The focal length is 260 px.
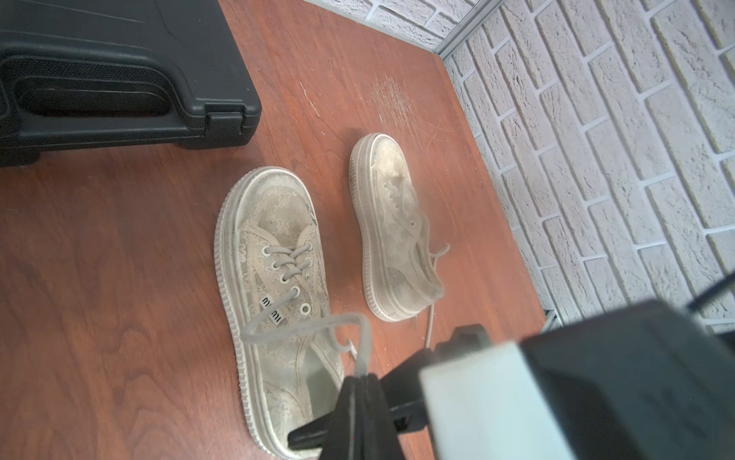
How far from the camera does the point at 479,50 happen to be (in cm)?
66.9

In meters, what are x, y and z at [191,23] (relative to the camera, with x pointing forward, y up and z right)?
(0.230, 0.179, -0.152)

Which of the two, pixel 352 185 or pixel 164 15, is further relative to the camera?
pixel 352 185

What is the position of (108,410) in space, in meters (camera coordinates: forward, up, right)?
(0.183, -0.115, -0.181)

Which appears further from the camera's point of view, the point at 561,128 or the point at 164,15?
the point at 561,128

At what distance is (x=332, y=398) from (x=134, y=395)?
0.149 meters

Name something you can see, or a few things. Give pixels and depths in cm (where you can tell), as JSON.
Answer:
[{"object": "cream lace", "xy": [302, 326]}, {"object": "black plastic case", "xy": [120, 79], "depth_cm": 20.0}]

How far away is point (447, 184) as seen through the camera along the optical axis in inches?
21.21

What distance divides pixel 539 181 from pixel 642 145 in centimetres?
17.6

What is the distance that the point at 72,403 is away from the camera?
0.572 feet

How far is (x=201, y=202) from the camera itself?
0.835 ft

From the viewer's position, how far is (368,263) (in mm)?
337

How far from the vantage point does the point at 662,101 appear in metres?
0.468

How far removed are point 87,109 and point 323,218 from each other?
0.732 ft

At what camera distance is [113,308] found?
0.650 ft

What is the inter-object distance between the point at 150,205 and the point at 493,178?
2.449 ft

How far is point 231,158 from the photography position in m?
0.283

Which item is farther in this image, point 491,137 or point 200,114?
point 491,137
